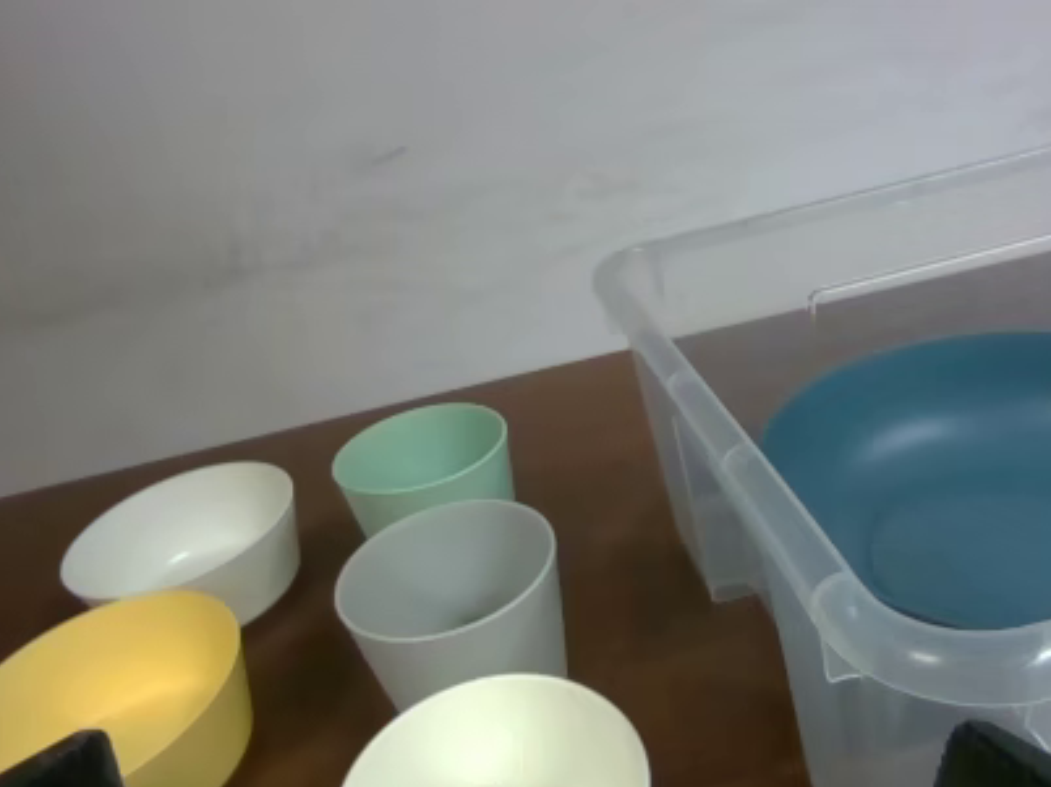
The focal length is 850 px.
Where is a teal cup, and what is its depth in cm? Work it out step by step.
Position in the image: (424, 458)
Edges: (341, 486), (505, 442)
Apparent size = √((505 - 341)² + (486 - 442)²) = 170 px
Physical size ≈ 7.5 cm
Distance = focal length · physical size / apparent size = 850 · 7.5 / 170 = 37.5 cm
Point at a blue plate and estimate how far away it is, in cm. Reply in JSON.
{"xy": [1036, 474], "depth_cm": 35.9}
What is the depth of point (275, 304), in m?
0.591
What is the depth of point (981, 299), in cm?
39.7
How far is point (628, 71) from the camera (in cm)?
54.1
